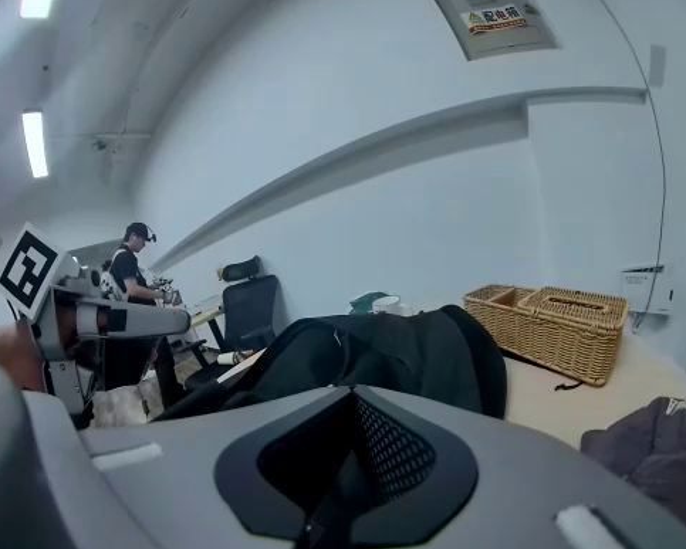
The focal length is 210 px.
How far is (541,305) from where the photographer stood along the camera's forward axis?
275 millimetres

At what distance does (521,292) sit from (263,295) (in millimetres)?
1507

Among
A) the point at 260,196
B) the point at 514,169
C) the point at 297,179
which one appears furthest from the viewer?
the point at 260,196

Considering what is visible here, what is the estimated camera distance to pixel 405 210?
40.61 inches

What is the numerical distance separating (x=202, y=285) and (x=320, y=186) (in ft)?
6.49

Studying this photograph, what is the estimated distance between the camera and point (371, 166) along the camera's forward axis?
1057 mm

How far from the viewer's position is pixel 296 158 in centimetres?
109.7

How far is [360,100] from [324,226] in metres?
0.71

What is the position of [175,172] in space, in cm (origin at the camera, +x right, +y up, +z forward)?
(-179.3, 109.2, 185.9)

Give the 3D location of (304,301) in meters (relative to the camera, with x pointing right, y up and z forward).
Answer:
(-0.278, -0.193, 1.526)

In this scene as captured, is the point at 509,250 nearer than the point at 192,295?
Yes

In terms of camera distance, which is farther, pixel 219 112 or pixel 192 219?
pixel 192 219

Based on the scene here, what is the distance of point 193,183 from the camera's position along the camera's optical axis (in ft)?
5.56

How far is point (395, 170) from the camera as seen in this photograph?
100.4 centimetres

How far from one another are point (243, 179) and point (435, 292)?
1.41 meters

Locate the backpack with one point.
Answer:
(391, 348)

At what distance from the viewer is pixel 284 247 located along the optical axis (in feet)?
4.88

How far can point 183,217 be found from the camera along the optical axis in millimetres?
1912
